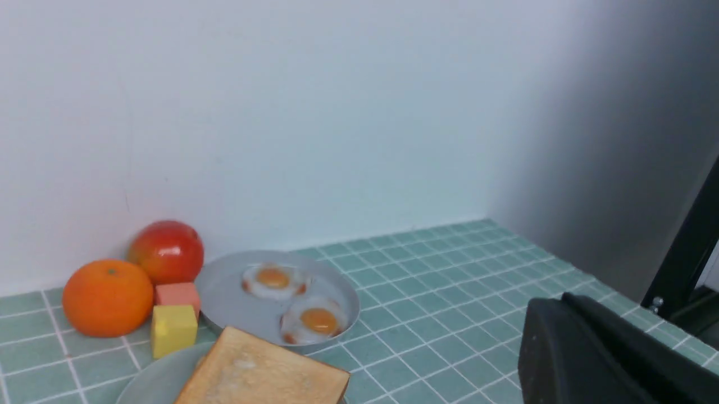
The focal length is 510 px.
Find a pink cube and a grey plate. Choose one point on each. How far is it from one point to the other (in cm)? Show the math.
Pink cube: at (173, 293), depth ≈ 49.8 cm
Grey plate: at (245, 312), depth ≈ 54.6 cm
Difference in the image plane ≈ 6.6 cm
Depth difference = 54.6 - 49.8 = 4.8 cm
Distance = √(difference in the image plane² + depth difference²) = √(6.6² + 4.8²) = 8.2 cm
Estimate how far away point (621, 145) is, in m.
1.254
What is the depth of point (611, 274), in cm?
159.6
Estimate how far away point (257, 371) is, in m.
0.406
